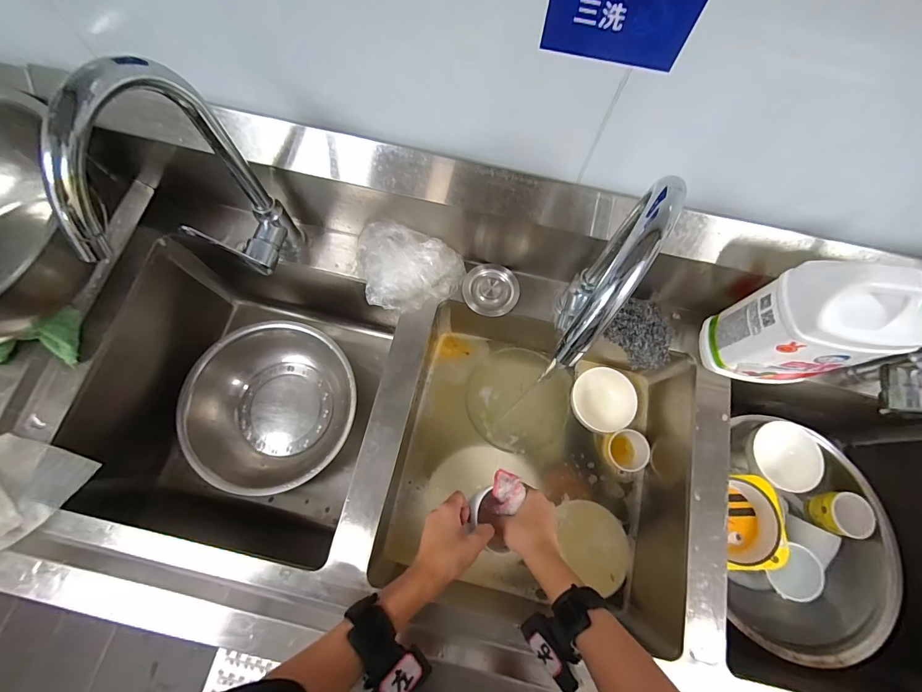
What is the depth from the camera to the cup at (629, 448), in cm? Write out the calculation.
Opposite edges: (629, 429), (629, 473)
Real size across the line of sight ~ 7.8 cm
Size in the image = 473 - 429 = 44 px
Focal length ~ 390 px
Depth = focal length * real size / size in the image = 390 * 7.8 / 44 = 69.1 cm
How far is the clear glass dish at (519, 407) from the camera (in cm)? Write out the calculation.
Opposite edges: (519, 347), (519, 453)
Real size across the line of sight ~ 19.4 cm
Size in the image = 453 - 347 = 106 px
Depth = focal length * real size / size in the image = 390 * 19.4 / 106 = 71.4 cm
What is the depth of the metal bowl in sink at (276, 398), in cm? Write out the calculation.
Opposite edges: (176, 409), (356, 409)
Real size across the line of sight ~ 33.8 cm
Size in the image = 356 - 176 = 180 px
Depth = focal length * real size / size in the image = 390 * 33.8 / 180 = 73.2 cm
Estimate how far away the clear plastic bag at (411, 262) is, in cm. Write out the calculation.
Opposite edges: (357, 267), (464, 267)
Real size across the line of sight ~ 15.5 cm
Size in the image = 464 - 357 = 107 px
Depth = focal length * real size / size in the image = 390 * 15.5 / 107 = 56.5 cm
